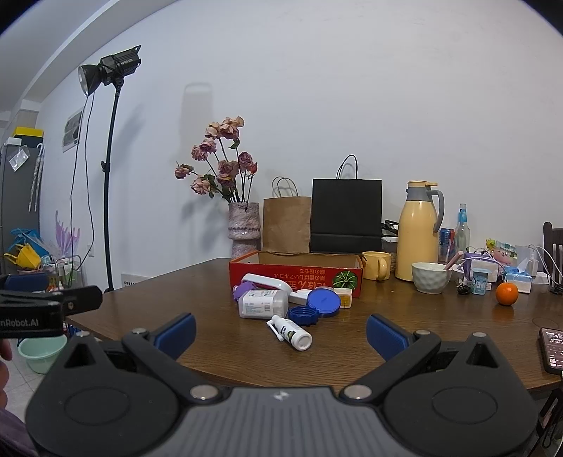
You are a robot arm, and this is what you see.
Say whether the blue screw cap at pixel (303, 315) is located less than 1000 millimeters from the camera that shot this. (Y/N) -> Y
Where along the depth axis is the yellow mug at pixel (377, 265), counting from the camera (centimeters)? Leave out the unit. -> 75.6
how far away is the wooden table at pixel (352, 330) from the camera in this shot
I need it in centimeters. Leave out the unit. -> 42.4
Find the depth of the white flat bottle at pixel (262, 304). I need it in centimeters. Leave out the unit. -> 46.8
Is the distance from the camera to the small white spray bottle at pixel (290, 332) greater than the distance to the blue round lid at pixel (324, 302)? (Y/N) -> N
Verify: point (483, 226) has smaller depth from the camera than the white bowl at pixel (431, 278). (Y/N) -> N
